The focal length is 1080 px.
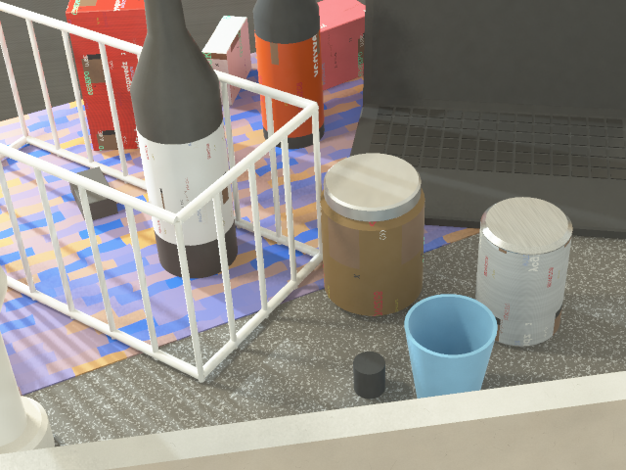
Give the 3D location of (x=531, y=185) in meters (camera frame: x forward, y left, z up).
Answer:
(1.075, -0.218, 0.049)

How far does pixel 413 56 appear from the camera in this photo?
118.0cm

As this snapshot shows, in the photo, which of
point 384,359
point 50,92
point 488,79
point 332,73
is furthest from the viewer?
point 50,92

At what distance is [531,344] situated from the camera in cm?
91.1

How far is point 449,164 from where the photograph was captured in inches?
43.64

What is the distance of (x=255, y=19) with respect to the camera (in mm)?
1090

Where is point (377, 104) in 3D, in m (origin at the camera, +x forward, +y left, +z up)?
(1.207, -0.072, 0.147)

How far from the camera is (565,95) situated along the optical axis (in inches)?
45.91

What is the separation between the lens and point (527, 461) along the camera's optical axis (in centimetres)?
59.9

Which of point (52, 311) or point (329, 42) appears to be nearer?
point (52, 311)

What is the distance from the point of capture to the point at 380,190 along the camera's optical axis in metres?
0.895

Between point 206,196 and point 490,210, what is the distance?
239 mm

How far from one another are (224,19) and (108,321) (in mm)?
470

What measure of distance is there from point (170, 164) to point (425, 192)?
279 millimetres

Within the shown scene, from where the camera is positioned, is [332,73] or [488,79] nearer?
[488,79]

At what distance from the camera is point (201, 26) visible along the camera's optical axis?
1.551 meters

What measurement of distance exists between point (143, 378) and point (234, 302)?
0.380 ft

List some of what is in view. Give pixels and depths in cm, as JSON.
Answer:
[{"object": "laptop", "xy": [501, 105], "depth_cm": 118.3}, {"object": "cup", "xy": [449, 335], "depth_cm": 87.5}]
